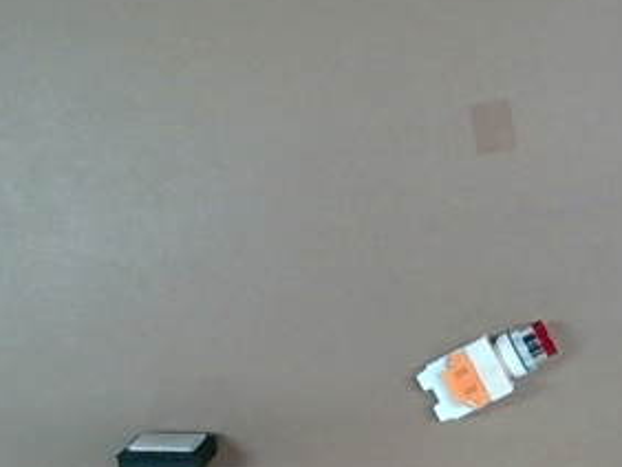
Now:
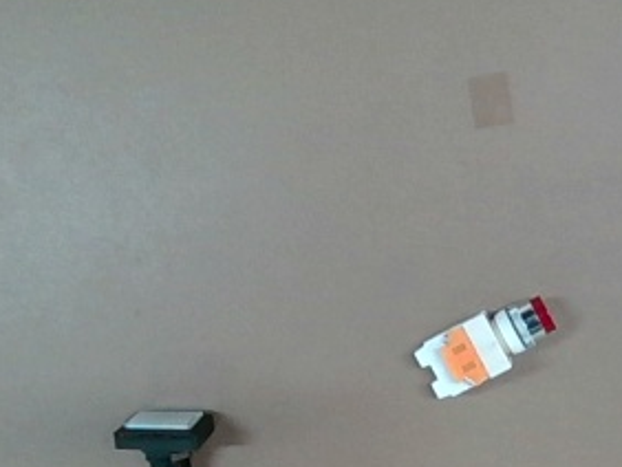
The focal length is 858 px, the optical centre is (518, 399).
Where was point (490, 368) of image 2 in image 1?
[492, 392]
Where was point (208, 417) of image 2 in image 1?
[211, 439]
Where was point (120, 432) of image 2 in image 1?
[123, 455]
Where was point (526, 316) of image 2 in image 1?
[527, 339]
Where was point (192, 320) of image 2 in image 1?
[196, 343]
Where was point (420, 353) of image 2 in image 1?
[422, 376]
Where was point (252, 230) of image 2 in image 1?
[256, 254]
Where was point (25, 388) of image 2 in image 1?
[29, 410]
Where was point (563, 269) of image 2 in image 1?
[564, 293]
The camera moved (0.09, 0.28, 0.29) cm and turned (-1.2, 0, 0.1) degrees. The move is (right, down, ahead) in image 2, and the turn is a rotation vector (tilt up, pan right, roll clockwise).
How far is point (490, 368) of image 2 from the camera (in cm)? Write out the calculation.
Match in image 1: (492, 392)
Lens distortion: small
Without the rotation = (492, 392) rotated by (1.2, 0, -0.1) degrees = (492, 374)
Parallax in y = 374 − 368 = 6 px, too small to triangulate
Estimated depth ≈ 50.3 cm
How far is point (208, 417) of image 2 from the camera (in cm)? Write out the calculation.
Match in image 1: (211, 439)
Lens distortion: small
Without the rotation = (211, 439) rotated by (1.2, 0, -0.1) degrees = (211, 422)
Parallax in y = 422 − 417 = 5 px, too small to triangulate
Estimated depth ≈ 52.7 cm
